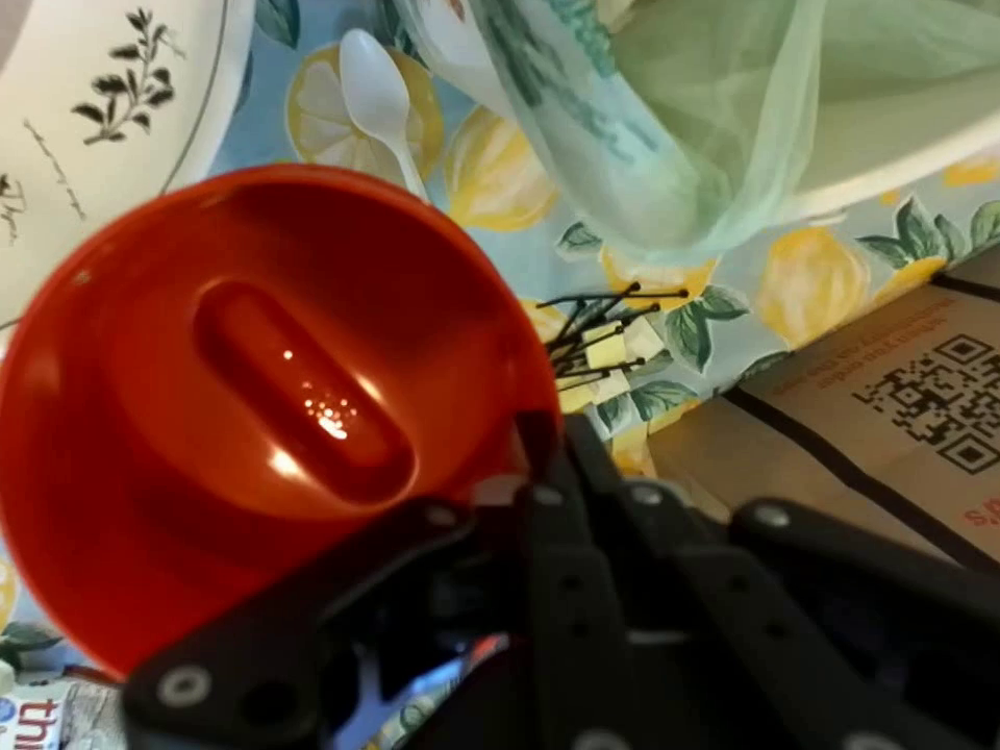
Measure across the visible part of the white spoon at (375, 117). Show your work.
True span ≈ 2.8 cm
Edge pixels: (353, 123), (410, 109)
Apparent span = √((410 - 353)² + (123 - 109)²) = 59 px
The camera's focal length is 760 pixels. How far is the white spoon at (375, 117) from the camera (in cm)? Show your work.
Depth = focal length · true span / apparent span = 760 · 2.8 / 59 = 36.1 cm
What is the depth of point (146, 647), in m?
0.17
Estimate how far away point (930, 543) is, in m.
0.36
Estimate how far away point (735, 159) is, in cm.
20.0
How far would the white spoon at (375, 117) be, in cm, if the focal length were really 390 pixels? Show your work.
Depth = focal length · true span / apparent span = 390 · 2.8 / 59 = 18.5 cm
